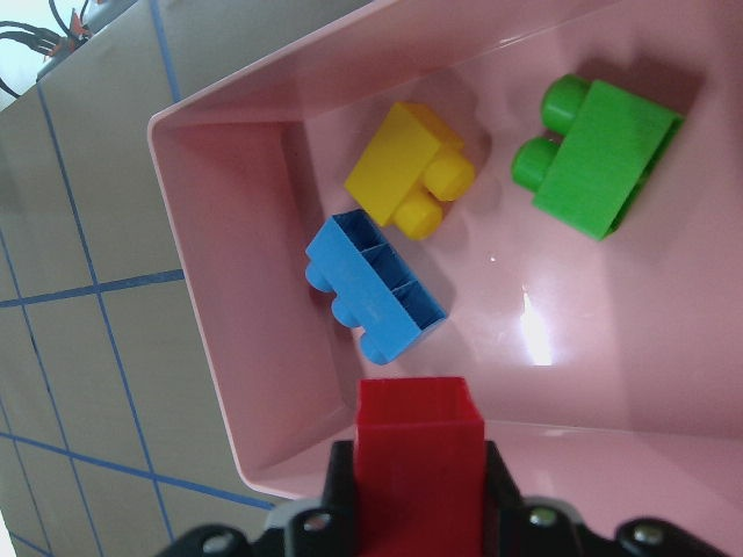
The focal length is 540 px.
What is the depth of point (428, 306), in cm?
34.8
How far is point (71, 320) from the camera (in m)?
0.692
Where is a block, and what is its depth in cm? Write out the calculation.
Position in the image: (354, 263)
Edges: (321, 229), (412, 343)
Size in pixels = √((412 − 321)² + (343 − 229)²) = 146 px
True size ≈ 9.5 cm
Depth = focal length × true size / size in pixels = 540 × 9.5 / 146 = 35.1 cm
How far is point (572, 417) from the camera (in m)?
0.314
